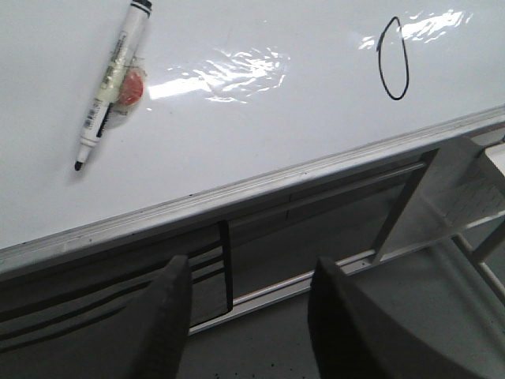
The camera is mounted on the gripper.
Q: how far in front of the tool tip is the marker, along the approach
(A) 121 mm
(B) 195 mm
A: (B)
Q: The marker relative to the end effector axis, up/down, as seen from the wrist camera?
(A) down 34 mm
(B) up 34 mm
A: (B)
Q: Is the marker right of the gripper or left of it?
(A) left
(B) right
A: (A)
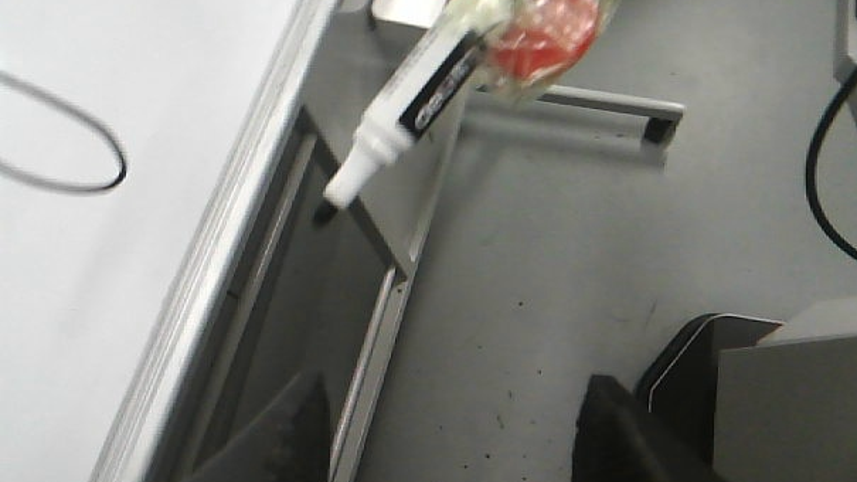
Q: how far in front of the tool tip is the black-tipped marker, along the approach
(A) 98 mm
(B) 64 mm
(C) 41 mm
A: (B)
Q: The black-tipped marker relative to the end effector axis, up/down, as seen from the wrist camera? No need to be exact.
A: Up 15 mm.
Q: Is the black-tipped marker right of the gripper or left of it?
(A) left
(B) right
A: (A)
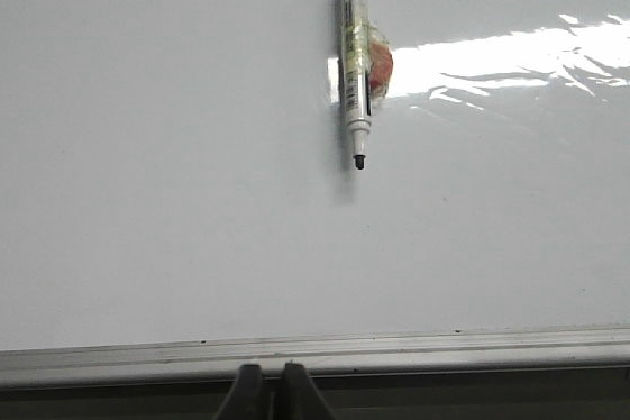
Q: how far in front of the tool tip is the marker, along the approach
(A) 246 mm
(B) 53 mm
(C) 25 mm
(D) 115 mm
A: (A)
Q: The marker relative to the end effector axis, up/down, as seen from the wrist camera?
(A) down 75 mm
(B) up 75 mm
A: (B)
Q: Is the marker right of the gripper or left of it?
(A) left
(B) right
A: (B)
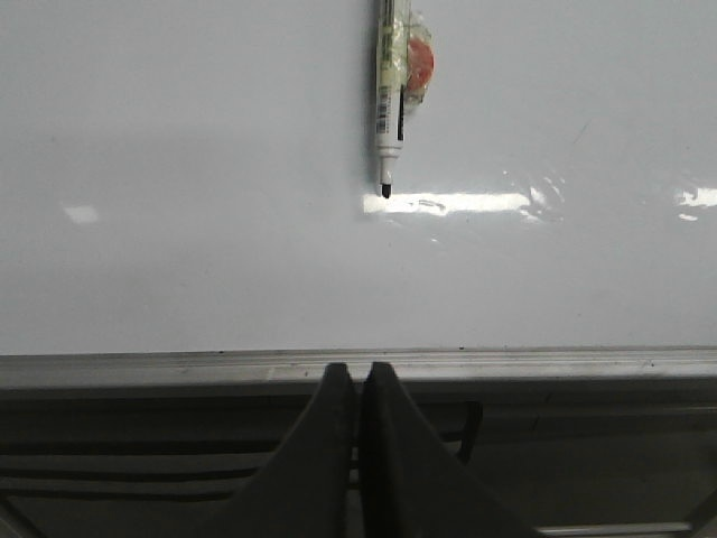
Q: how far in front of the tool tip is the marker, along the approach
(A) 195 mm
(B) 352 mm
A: (A)
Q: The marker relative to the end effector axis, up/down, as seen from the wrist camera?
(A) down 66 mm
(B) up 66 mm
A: (B)
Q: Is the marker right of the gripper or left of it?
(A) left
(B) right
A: (B)
